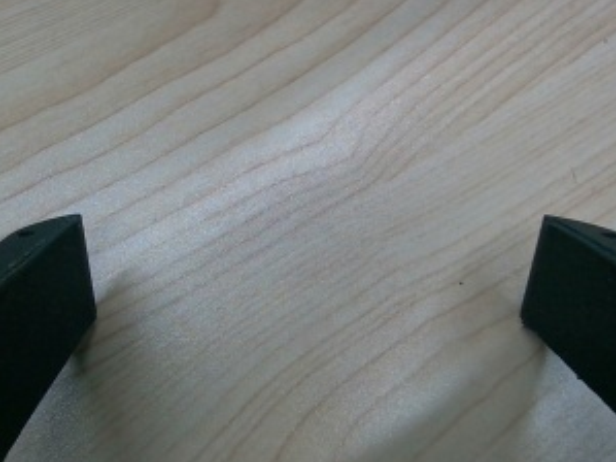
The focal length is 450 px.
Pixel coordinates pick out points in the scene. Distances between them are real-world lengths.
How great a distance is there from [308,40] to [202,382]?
138 mm

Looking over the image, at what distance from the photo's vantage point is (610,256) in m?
0.088

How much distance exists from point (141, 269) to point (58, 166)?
50mm

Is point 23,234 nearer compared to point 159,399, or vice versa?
point 23,234

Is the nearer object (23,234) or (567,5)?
(23,234)

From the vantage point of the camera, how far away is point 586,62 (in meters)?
0.192

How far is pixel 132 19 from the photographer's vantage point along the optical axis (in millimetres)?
179

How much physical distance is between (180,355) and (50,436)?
42 mm

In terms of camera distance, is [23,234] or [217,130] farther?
[217,130]

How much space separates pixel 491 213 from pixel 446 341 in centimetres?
4.9

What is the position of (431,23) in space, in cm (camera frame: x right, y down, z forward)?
(5.2, -8.8, 19.4)

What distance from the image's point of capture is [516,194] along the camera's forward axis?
0.165m

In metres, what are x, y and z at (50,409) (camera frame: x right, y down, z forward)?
(-0.075, 0.052, 0.123)

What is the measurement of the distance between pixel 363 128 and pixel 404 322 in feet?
0.238

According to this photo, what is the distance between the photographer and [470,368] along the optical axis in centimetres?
14.1

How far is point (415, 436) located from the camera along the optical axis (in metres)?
0.132

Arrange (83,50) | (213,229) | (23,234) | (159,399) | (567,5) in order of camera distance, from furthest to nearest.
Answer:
1. (567,5)
2. (83,50)
3. (213,229)
4. (159,399)
5. (23,234)

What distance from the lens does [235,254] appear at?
147mm

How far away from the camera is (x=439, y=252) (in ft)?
0.506

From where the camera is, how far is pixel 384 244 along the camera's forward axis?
153 millimetres

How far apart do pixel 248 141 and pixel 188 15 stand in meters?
0.067

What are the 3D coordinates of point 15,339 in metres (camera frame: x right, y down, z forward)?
(-0.049, 0.018, 0.070)

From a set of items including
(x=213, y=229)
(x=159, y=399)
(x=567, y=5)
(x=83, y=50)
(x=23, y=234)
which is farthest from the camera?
(x=567, y=5)
